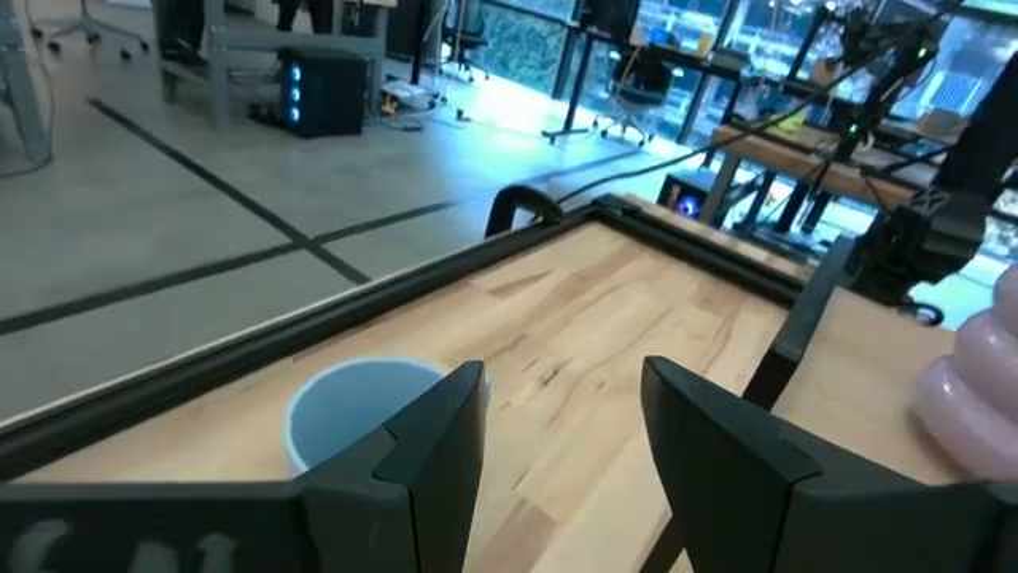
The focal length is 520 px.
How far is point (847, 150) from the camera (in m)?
1.819
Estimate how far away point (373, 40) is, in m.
3.338
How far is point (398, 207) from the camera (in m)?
2.595
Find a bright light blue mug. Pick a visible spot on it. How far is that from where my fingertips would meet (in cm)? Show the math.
Where the fingertips would meet: at (562, 382), depth ≈ 11.0 cm
Bright light blue mug: at (366, 389), depth ≈ 26.4 cm
Forward = object depth - fingertip depth = 26.4 - 11.0 = 15.4 cm
Right of the fingertips ≈ -8.6 cm
Down from the fingertips ≈ 3.1 cm
Distance = sqrt(forward^2 + right^2 + down^2) = sqrt(15.4^2 + (-8.6)^2 + 3.1^2) = 17.9 cm
